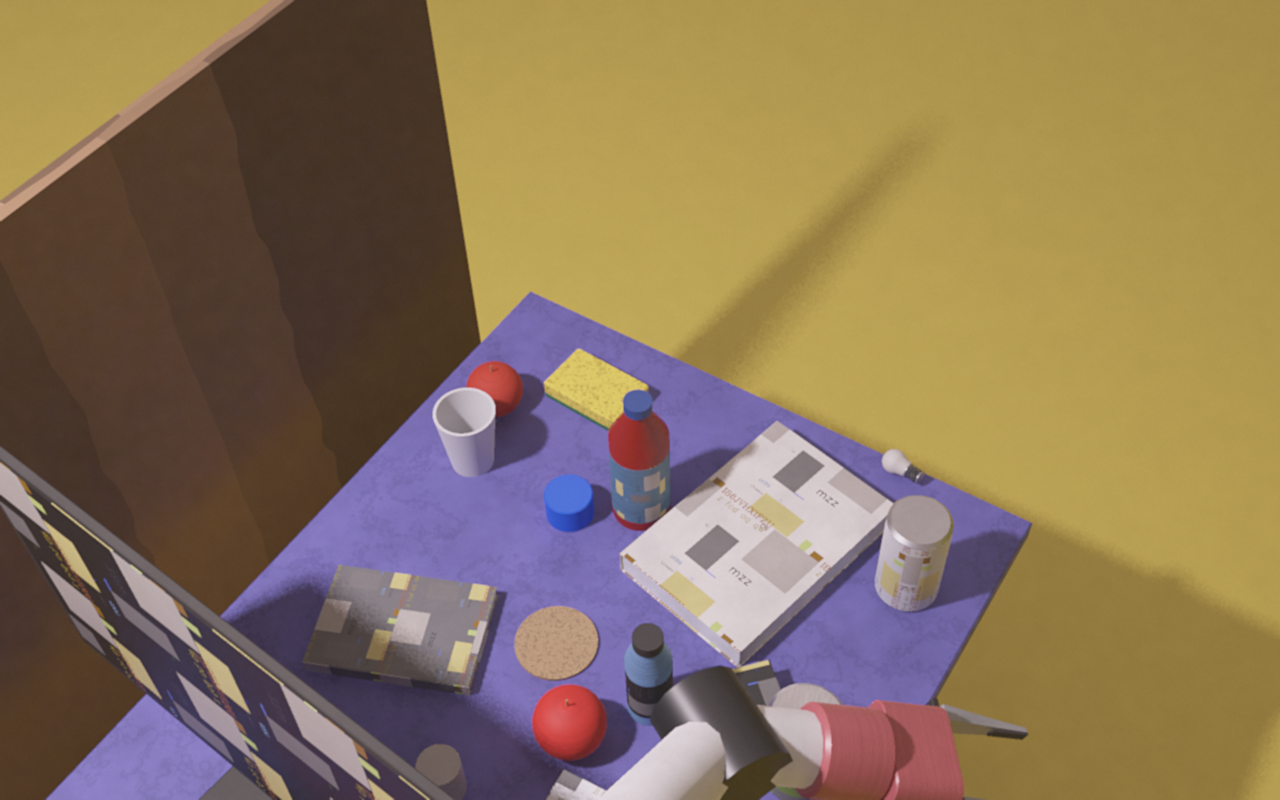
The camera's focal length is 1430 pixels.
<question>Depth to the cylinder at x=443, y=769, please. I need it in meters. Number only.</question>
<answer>1.33</answer>
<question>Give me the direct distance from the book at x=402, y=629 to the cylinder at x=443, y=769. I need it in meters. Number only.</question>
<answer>0.18</answer>
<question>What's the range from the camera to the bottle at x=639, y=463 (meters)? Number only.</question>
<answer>1.47</answer>
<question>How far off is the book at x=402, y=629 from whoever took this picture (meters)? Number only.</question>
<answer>1.47</answer>
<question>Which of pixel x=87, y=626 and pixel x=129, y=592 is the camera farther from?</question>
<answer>pixel x=87, y=626</answer>
